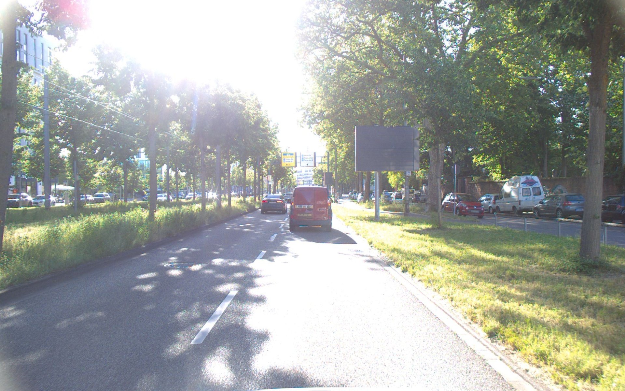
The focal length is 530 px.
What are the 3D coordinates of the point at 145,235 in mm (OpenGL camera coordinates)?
(-4739, -1137, -14442)

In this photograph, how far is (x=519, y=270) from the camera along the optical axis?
32.0ft

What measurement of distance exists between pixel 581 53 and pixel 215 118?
73.3 ft

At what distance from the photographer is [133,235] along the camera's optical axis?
1331 cm

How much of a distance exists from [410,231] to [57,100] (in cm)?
2796

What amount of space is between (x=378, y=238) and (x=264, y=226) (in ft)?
27.7

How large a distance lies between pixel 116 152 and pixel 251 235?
105 feet

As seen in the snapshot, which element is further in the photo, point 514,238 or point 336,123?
point 336,123

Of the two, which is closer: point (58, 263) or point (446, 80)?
point (58, 263)

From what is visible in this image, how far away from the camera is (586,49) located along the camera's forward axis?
9660mm

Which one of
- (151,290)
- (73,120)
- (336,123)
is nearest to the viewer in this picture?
(151,290)

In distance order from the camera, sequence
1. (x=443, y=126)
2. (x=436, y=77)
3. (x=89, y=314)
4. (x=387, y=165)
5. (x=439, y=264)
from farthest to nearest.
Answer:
1. (x=387, y=165)
2. (x=443, y=126)
3. (x=436, y=77)
4. (x=439, y=264)
5. (x=89, y=314)

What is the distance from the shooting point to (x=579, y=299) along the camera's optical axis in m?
7.09

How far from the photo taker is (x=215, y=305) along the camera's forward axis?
7.23 meters

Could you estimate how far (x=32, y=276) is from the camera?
833 cm

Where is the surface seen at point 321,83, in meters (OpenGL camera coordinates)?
(0.30, 7.60, -38.44)

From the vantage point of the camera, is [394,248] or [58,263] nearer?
[58,263]

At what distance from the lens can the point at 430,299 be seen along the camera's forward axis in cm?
790

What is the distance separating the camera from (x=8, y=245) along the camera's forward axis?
9663mm

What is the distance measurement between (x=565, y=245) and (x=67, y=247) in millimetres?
11287

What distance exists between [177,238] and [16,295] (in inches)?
375

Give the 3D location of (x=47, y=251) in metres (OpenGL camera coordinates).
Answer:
(-5.23, -1.08, -10.19)

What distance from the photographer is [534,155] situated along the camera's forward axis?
141ft
